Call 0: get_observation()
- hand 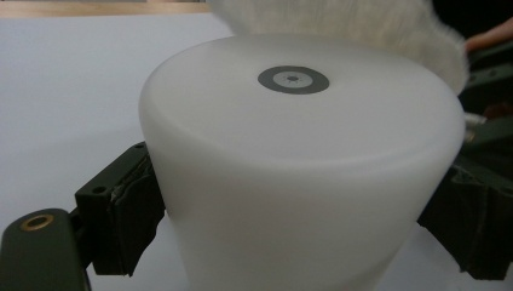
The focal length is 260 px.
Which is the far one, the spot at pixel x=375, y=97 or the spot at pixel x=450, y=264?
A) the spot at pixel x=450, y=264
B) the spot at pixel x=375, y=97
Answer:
A
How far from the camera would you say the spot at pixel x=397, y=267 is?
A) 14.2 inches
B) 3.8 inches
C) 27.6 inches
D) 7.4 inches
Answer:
D
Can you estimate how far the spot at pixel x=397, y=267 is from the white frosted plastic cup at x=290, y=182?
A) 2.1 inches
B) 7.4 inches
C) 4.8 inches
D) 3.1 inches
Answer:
B
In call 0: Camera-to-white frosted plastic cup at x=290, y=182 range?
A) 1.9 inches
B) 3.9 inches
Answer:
A
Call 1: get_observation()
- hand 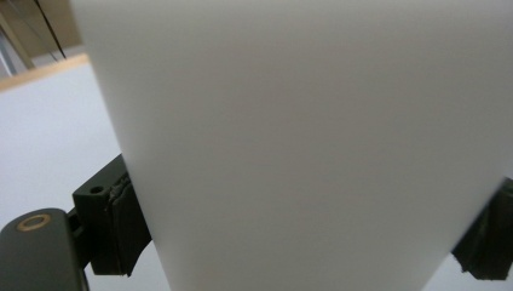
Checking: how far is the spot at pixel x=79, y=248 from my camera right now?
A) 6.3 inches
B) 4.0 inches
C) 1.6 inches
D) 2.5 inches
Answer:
D
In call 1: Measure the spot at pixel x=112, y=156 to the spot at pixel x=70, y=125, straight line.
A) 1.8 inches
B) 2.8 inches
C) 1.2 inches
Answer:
B
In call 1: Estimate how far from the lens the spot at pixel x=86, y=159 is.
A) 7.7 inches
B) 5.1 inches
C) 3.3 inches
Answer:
A
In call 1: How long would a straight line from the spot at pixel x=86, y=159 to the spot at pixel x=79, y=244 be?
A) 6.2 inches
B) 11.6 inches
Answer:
A
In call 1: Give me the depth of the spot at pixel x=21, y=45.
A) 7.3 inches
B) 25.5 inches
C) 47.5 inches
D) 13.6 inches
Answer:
C
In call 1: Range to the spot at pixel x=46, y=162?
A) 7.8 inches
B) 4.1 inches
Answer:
A
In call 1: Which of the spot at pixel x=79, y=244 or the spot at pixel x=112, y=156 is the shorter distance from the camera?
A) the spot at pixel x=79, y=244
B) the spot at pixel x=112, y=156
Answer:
A
